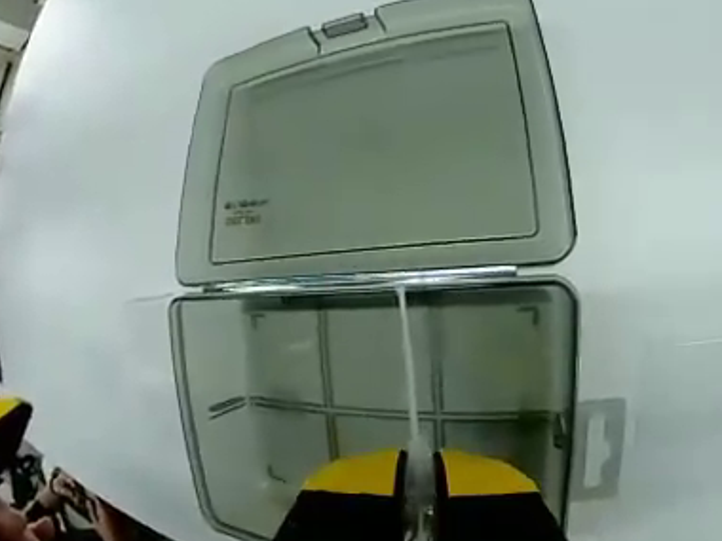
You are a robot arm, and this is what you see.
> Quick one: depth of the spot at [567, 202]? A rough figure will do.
The distance from the camera to the spot at [567, 202] is 12 centimeters.
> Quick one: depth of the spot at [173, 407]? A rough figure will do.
The distance from the camera to the spot at [173, 407] is 23 centimeters.
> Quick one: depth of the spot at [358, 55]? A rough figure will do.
The distance from the camera to the spot at [358, 55] is 16 centimeters.
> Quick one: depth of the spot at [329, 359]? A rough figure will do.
The distance from the camera to the spot at [329, 359] is 19 centimeters.
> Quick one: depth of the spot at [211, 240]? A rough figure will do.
The distance from the camera to the spot at [211, 240] is 18 centimeters.
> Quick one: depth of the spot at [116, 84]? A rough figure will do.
The distance from the camera to the spot at [116, 84] is 28 centimeters.
